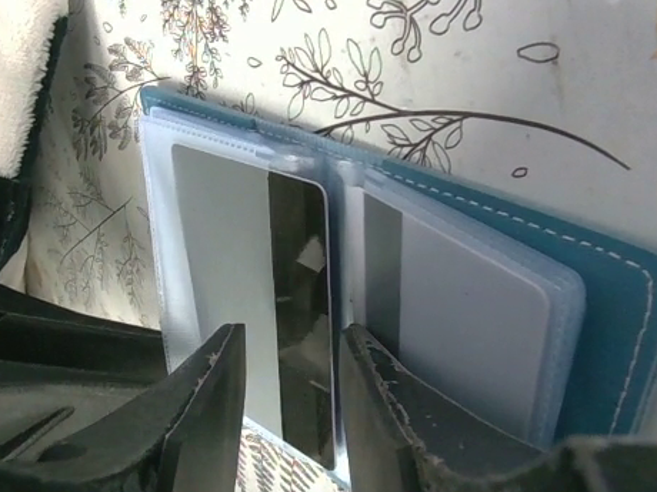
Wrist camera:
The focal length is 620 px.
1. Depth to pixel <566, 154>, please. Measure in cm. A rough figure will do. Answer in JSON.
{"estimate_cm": 10}
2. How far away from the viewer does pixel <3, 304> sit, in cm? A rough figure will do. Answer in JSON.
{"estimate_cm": 21}
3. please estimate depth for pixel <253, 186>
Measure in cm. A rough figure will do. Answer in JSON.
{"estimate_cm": 15}
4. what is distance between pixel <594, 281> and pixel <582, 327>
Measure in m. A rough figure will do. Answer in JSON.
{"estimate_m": 0.01}
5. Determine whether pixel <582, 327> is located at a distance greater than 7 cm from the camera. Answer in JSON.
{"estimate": true}
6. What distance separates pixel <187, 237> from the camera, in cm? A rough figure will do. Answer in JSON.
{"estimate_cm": 18}
